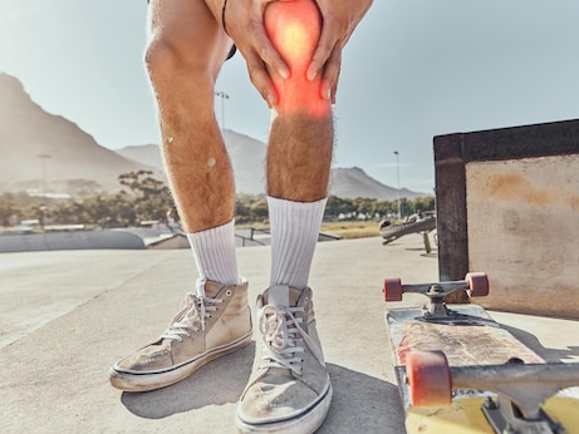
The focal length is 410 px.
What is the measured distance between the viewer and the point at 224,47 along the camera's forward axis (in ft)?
5.30

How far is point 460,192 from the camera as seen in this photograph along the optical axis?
74.4 inches

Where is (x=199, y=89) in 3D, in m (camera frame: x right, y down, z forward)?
(-0.31, -0.43, 1.42)

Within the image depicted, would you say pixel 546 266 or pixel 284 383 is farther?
pixel 546 266

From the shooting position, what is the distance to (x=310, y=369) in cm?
101

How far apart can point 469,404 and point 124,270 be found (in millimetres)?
3618

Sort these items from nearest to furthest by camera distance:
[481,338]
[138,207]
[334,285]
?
[481,338]
[334,285]
[138,207]

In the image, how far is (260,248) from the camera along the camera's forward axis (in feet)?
19.9

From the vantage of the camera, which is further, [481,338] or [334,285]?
[334,285]

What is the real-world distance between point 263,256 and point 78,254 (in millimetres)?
3298

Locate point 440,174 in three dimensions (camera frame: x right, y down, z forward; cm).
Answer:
(70, -19, 192)

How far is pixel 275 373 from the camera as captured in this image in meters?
0.99

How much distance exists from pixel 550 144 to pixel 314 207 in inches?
45.7

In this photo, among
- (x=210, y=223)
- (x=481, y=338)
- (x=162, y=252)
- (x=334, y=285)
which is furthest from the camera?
(x=162, y=252)

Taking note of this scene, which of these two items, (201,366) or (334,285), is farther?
(334,285)

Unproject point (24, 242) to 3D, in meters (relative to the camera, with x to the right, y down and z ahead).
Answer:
(-8.37, 0.82, 13.26)

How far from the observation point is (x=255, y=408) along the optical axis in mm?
858

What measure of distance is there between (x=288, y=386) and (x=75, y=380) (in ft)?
2.22

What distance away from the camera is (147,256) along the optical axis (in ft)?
17.4

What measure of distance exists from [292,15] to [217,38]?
19.2 inches

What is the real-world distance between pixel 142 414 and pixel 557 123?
6.08 ft

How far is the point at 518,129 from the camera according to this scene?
5.87 feet

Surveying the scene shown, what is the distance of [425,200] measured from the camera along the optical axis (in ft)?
205
